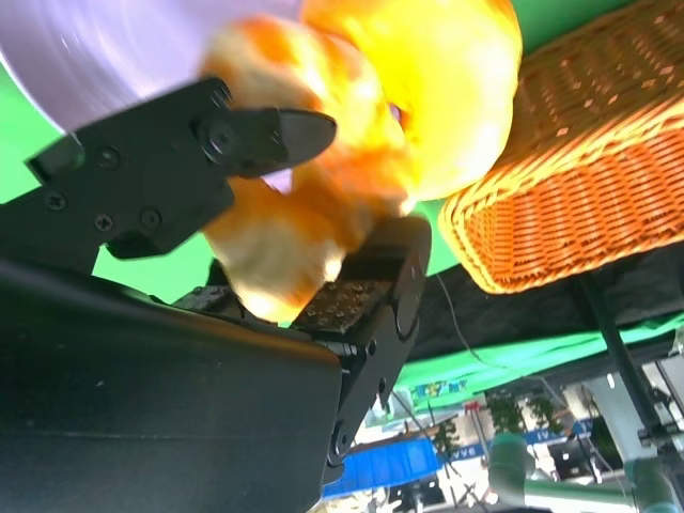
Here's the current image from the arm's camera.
[request] Tell which is farther away: the plate at 108,53 or point 527,71. Reply in plain English.
[reply] Of the pair the plate at 108,53 and point 527,71, the one farther out is point 527,71.
[request] How far is the bread at 428,96 from me, looking through this camera in m? Reply in plain English.
[reply] The distance between the lens and the bread at 428,96 is 0.147 metres.
[request] Depth to point 262,34, please. (in m) Reply in plain English.
[reply] Measured from the camera, point 262,34 is 0.099 metres away.
[request] Is it point 454,64 or point 67,123 that's closer to the camera? Reply in plain English.
[reply] Out of point 454,64 and point 67,123, closest to the camera is point 454,64.
[request] In this picture, how far from the camera is point 108,89 in m? Reply in plain English.
[reply] The image puts point 108,89 at a depth of 0.189 metres.
[request] When you look at this photo, can you tell me which of the two, point 56,99 or point 230,231, is positioned farther away from the camera that took it? Reply in plain English.
[reply] Of point 56,99 and point 230,231, the one farther from the camera is point 56,99.
[request] dist the bread at 428,96 to the plate at 108,53 in m? Reply in plain English.
[reply] The actual distance between the bread at 428,96 and the plate at 108,53 is close to 0.138 metres.
